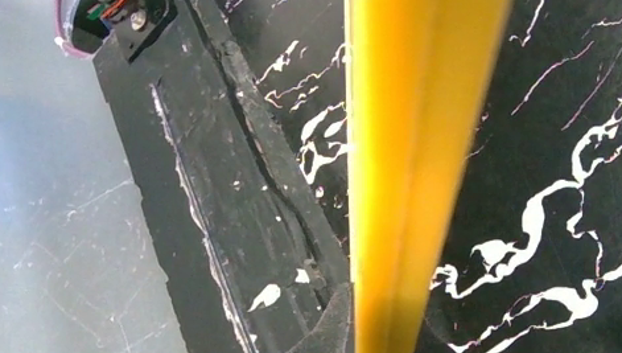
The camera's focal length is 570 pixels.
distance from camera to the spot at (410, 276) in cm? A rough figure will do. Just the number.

7

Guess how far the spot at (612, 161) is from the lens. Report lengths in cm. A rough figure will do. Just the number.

26

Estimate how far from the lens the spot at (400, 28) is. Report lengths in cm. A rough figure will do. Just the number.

5

